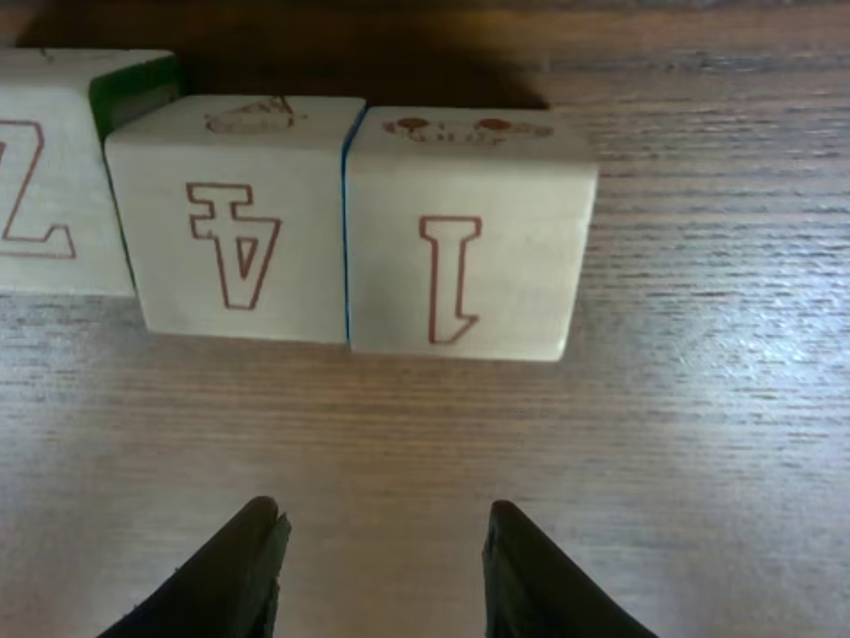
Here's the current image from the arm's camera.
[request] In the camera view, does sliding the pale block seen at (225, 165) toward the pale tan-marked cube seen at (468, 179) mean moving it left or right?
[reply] Right.
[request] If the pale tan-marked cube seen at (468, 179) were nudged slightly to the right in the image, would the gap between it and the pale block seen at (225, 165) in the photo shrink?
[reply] No.
